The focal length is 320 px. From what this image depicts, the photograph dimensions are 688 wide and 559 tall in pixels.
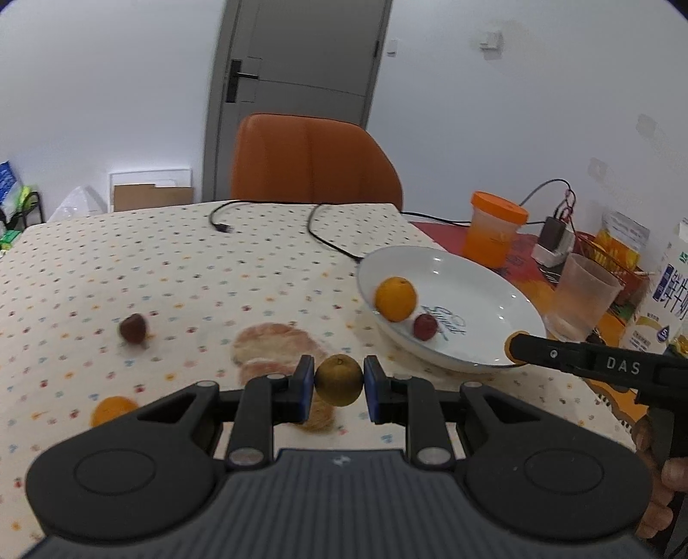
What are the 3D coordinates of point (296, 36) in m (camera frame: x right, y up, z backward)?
(-0.228, 1.262, -1.233)

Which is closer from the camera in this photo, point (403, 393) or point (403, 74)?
point (403, 393)

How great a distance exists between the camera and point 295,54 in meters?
1.294

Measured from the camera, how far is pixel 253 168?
548mm

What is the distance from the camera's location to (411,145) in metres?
1.330

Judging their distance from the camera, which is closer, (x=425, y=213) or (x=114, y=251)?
(x=114, y=251)

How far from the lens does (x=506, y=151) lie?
868 millimetres

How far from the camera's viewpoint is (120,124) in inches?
44.93

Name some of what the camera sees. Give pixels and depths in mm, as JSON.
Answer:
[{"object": "worktop", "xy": [129, 266], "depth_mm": 299}, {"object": "brownish-green round fruit", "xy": [338, 385], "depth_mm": 128}]

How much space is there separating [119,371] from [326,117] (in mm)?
1673

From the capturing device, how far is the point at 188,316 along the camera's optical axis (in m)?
0.258

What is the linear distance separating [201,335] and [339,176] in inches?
23.41

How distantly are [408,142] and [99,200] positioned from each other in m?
1.580

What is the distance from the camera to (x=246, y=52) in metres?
1.199

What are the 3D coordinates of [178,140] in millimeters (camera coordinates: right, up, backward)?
(-815, 733, -1333)

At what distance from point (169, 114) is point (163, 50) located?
349mm

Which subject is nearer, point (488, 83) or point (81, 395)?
point (81, 395)

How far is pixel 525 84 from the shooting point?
2.388 ft
